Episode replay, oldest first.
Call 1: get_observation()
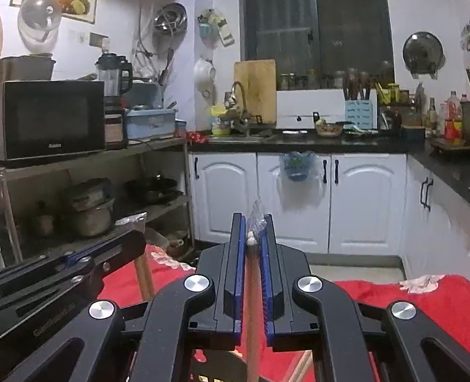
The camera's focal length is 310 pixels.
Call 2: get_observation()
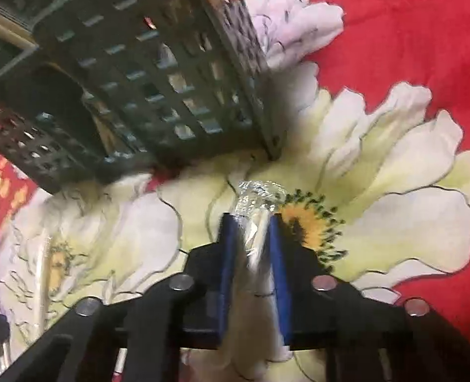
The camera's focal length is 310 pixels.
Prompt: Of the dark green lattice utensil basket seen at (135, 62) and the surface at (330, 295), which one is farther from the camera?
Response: the dark green lattice utensil basket seen at (135, 62)

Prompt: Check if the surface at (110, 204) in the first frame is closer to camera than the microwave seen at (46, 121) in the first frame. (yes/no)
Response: no

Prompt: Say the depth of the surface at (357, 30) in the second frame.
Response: around 0.15 m

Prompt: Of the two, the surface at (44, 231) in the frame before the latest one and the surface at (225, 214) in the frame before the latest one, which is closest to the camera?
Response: the surface at (44, 231) in the frame before the latest one

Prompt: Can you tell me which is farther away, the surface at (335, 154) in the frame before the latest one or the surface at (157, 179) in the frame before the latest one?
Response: the surface at (157, 179) in the frame before the latest one

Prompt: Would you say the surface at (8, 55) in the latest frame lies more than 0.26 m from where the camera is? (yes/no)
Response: no

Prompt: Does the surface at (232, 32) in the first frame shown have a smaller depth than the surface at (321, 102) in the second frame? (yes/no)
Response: no

